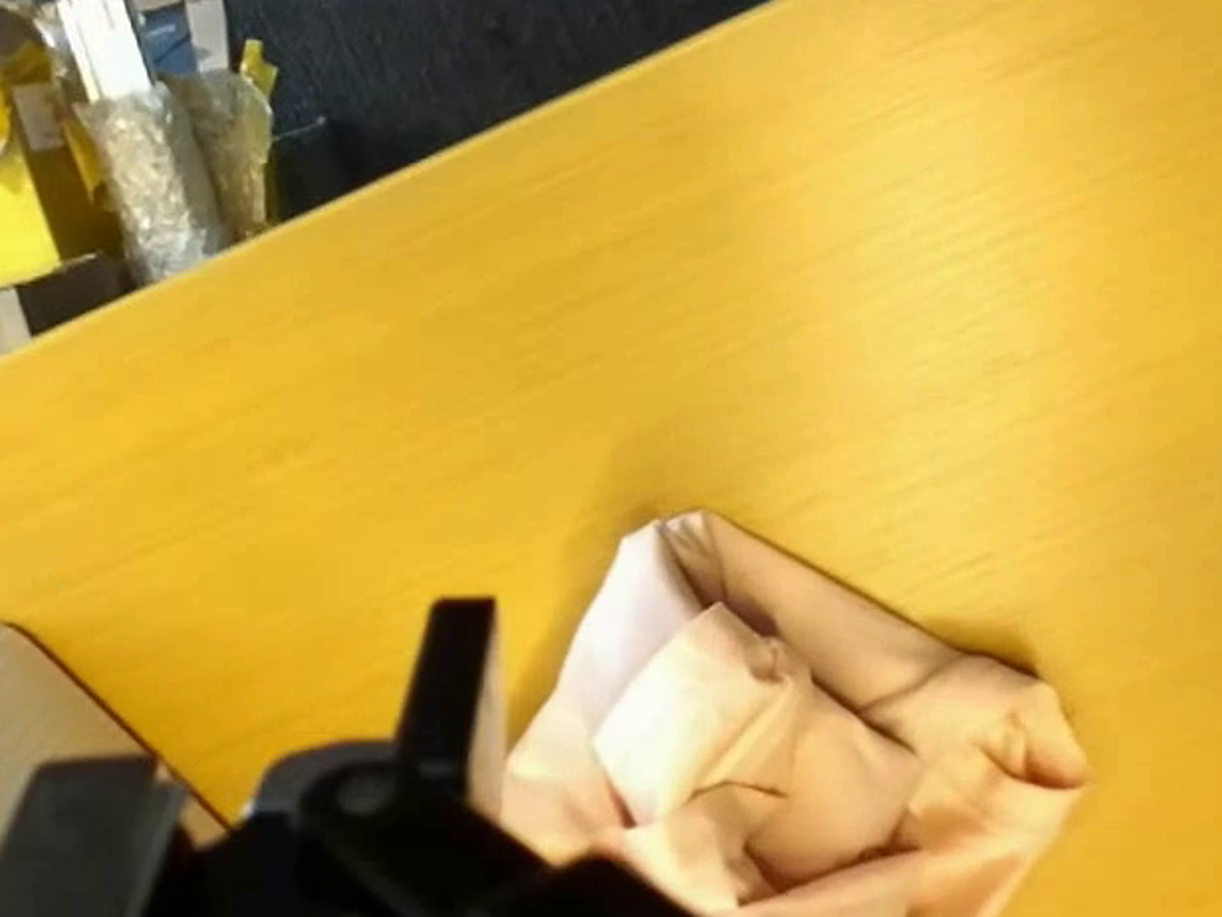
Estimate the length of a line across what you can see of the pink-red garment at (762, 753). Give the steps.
Real span ≈ 18.3 cm
Edges: (567, 653), (1017, 884)
Span in pixels = √((1017 - 567)² + (884 - 653)²) = 506 px
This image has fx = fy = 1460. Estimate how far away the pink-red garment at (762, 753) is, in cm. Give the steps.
Distance from the camera = focal length · real span / span in pixels = 1460 · 18.3 / 506 = 52.8 cm
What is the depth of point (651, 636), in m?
0.49
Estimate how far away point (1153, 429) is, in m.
0.51
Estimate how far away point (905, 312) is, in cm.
49.5
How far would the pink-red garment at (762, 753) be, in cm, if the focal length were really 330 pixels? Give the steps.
Distance from the camera = focal length · real span / span in pixels = 330 · 18.3 / 506 = 11.9 cm
